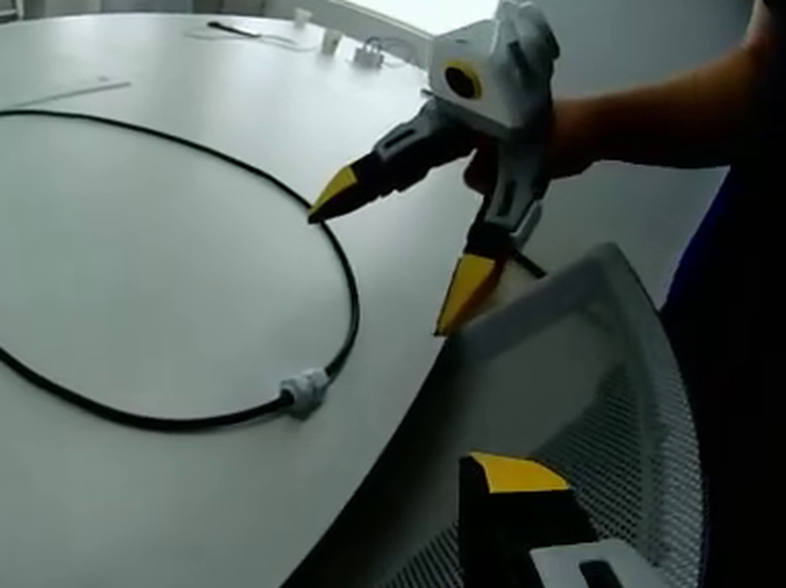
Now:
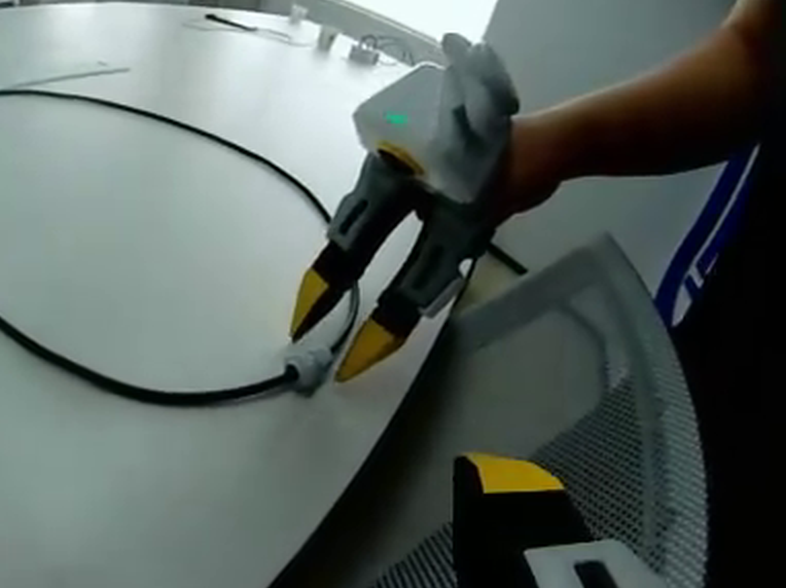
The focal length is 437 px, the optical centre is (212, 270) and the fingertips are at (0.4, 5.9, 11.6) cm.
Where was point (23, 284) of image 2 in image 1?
[20, 311]
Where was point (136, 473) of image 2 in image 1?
[133, 498]
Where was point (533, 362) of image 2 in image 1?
[539, 375]
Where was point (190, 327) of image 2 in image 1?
[188, 352]
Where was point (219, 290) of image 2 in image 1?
[218, 313]
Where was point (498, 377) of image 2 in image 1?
[503, 390]
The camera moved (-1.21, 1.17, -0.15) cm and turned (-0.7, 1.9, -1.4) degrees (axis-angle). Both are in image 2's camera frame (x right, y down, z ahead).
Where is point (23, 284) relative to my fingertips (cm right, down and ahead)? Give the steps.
In image 1: (20, 311)
Lens distortion: too large to triangulate
Estimated depth ≈ 27.6 cm
Right of the camera ≈ -12.8 cm
Down from the camera ≈ 1.0 cm
Offset = (right, down, depth) − fingertips = (-12.8, 1.0, 27.6) − (0.4, 5.9, 11.6) = (-13.2, -4.9, 16.0) cm
Is that point where the fingertips would close? no
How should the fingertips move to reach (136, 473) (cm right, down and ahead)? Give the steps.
In image 1: (133, 498)
Lens distortion: too large to triangulate
Estimated depth ≈ 20.3 cm
Right of the camera ≈ -3.9 cm
Down from the camera ≈ 10.4 cm
Offset = (right, down, depth) − fingertips = (-3.9, 10.4, 20.3) − (0.4, 5.9, 11.6) = (-4.3, 4.5, 8.7) cm
Is that point where the fingertips would close? no
